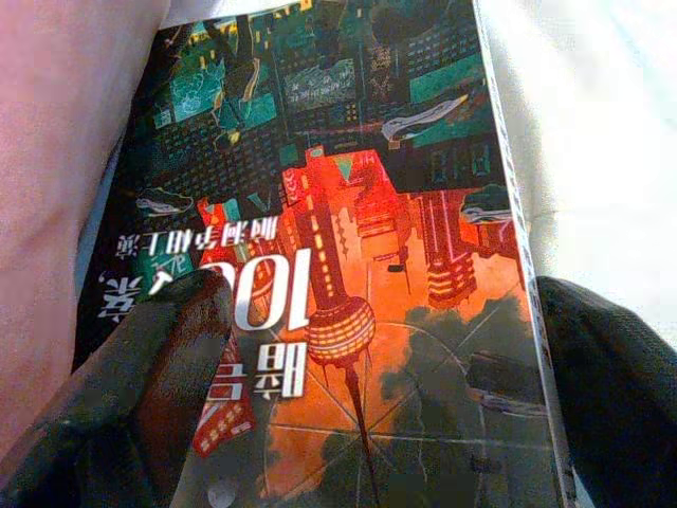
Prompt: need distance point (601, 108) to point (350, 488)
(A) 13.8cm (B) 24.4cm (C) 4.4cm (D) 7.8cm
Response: (A) 13.8cm

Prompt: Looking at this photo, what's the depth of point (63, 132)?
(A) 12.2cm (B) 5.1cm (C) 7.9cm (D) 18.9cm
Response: (A) 12.2cm

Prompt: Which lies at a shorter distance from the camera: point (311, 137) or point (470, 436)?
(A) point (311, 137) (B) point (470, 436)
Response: (B) point (470, 436)

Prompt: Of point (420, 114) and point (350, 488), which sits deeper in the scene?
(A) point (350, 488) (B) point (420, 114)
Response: (B) point (420, 114)

